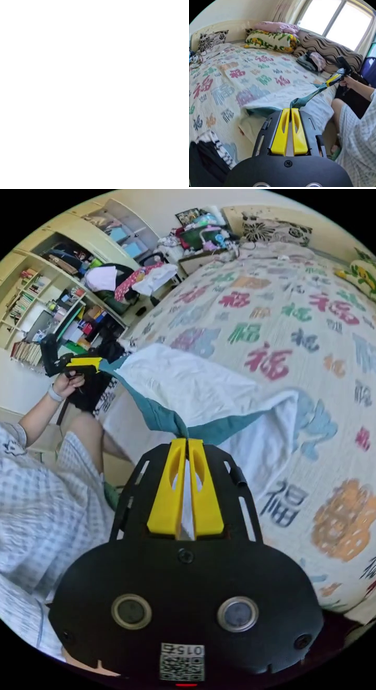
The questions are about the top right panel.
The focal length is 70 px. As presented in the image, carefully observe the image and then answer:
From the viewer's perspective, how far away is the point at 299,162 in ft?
0.120

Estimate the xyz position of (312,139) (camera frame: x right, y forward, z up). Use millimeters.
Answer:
(31, 59, -46)

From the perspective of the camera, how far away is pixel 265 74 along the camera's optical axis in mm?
598

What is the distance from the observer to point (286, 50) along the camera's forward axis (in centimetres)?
117.3

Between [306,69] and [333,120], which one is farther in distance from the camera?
[306,69]

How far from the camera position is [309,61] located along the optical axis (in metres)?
0.951

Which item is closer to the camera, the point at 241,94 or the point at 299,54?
the point at 241,94

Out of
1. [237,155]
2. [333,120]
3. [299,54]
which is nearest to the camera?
[237,155]

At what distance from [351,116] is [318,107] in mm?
271

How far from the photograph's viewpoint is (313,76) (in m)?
0.845

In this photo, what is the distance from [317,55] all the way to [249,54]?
928 mm

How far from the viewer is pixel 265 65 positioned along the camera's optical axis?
711mm

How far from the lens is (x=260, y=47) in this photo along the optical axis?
112.8 cm

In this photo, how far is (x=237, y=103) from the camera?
360 mm

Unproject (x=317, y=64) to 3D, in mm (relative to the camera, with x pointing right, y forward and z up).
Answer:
(461, 902, 412)

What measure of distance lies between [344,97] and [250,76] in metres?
1.098

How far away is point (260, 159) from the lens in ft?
0.133

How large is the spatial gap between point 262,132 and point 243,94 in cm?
39.9

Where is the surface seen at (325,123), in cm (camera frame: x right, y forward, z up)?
(29.0, 40.4, -19.8)

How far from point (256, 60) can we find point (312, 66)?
2.350 feet

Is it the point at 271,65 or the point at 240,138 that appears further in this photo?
the point at 271,65

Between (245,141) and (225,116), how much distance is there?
16.5cm

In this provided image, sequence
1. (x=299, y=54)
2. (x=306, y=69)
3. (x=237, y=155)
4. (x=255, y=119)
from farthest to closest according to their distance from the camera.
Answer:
(x=299, y=54), (x=306, y=69), (x=255, y=119), (x=237, y=155)
